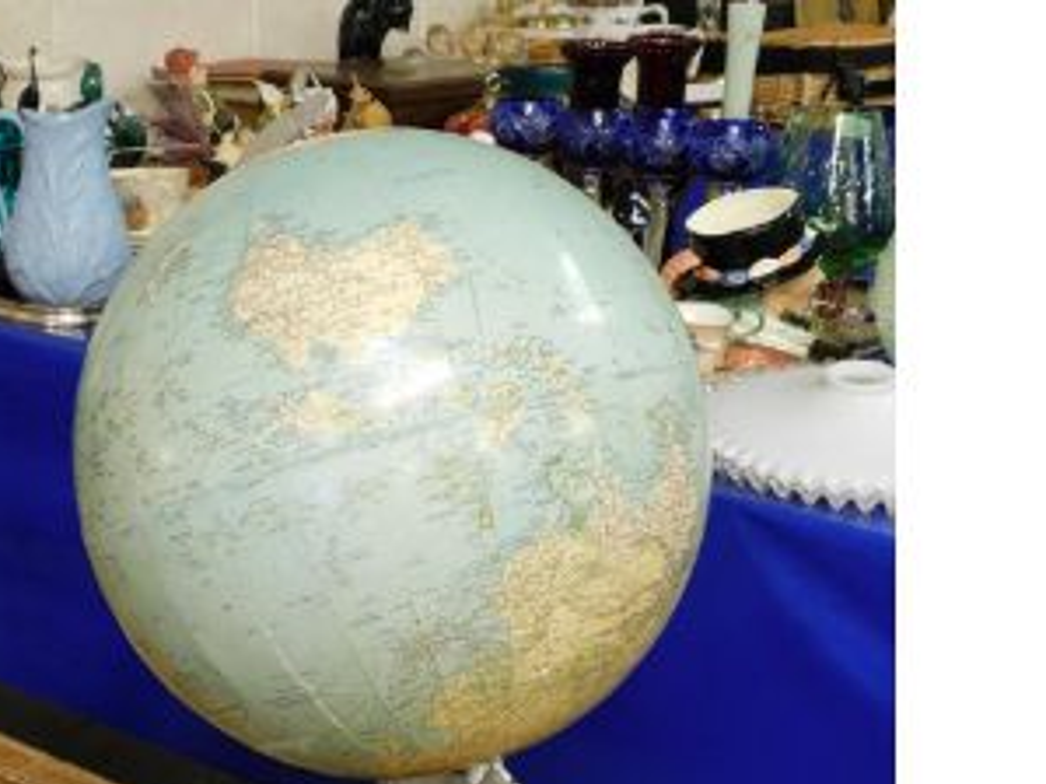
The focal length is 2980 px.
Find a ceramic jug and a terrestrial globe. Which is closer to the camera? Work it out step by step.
Ceramic jug: at (61, 208), depth ≈ 262.4 cm
Terrestrial globe: at (393, 607), depth ≈ 171.6 cm
Compare the depths: 171.6 < 262.4
Answer: terrestrial globe
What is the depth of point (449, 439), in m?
1.687
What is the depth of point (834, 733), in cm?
214.5
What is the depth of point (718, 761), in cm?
222.3
